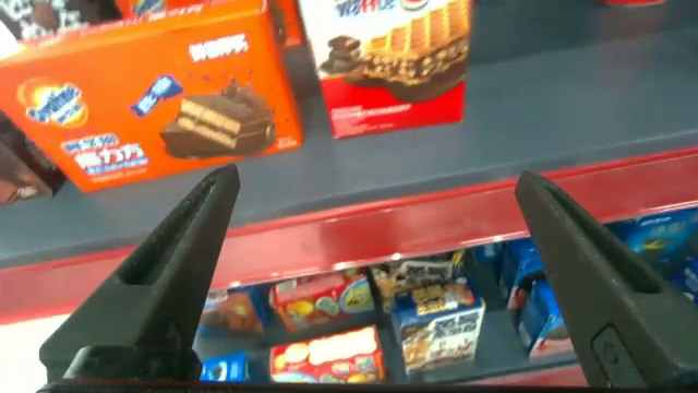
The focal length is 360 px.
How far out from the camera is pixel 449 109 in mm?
262

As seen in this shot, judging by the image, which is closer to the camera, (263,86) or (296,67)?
(263,86)

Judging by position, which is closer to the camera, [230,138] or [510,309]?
[230,138]

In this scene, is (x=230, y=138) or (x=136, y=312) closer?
(x=136, y=312)

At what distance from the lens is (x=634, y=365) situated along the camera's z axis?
7.4 cm

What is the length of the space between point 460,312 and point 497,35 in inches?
12.04

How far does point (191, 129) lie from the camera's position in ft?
0.829

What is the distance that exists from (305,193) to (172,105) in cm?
10.5

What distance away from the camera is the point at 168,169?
27.5cm

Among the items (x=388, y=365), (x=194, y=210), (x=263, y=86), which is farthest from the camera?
(x=388, y=365)

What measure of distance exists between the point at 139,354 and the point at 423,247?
0.193m

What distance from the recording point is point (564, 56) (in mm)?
316

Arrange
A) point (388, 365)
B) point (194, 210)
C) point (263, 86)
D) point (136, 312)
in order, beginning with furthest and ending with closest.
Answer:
point (388, 365) → point (263, 86) → point (194, 210) → point (136, 312)

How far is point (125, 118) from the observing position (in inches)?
9.54

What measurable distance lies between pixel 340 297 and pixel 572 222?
0.495 meters

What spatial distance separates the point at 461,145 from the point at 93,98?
0.242m

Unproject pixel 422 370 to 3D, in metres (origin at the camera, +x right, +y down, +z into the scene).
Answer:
(0.108, 0.252, 0.532)

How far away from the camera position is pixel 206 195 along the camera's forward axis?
0.354 feet

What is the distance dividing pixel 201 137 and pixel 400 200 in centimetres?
14.7

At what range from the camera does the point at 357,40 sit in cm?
22.4

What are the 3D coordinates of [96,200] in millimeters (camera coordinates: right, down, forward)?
(-188, 2, 271)

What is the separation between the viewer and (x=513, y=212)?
0.233 m

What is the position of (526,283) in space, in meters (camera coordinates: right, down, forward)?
(0.258, 0.124, 0.529)
